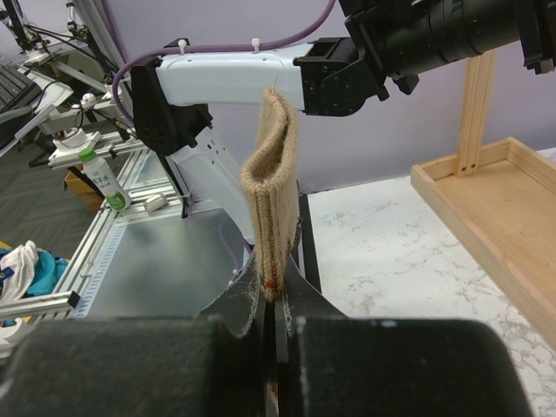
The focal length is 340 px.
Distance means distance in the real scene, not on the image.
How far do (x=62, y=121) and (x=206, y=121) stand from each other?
0.46 m

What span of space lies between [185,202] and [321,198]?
36.0cm

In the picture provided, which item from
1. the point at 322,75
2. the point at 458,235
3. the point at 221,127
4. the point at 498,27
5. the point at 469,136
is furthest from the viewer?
the point at 221,127

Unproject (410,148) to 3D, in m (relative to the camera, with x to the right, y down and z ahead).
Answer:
(0.330, -0.151, 0.834)

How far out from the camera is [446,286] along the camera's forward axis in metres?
0.58

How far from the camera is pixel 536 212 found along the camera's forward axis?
0.64 metres

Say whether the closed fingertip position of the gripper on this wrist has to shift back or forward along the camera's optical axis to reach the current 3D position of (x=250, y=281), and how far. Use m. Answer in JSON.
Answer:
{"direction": "back", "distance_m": 0.044}

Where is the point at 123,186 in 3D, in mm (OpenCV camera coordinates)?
(-486, -73, 1077)

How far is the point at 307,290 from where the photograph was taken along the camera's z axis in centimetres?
9.7

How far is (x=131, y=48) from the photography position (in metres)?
0.67

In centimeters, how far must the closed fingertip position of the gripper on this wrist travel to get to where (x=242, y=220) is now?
38.8

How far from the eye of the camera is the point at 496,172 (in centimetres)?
74.6

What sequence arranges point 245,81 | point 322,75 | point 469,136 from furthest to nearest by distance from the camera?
point 469,136 > point 245,81 > point 322,75

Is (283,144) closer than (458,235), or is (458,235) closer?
(283,144)

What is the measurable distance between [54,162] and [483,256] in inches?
54.09

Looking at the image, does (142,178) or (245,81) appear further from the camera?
(142,178)

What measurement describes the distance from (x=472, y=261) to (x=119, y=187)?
881 mm

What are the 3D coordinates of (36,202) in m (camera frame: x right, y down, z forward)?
(-2.002, -0.053, 2.799)

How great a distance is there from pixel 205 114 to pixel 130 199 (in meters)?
0.63

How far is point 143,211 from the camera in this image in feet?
3.12

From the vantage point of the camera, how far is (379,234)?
70.1 centimetres

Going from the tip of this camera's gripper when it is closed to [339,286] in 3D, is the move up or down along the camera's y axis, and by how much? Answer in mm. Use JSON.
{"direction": "down", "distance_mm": 122}

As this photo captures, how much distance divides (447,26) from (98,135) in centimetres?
126.8

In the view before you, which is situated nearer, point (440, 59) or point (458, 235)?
point (440, 59)

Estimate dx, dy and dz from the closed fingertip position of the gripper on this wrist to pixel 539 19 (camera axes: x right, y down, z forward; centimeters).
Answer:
(17.2, -14.3, 6.9)

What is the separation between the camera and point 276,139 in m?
0.10

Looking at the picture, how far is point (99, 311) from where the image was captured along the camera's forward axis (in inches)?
28.15
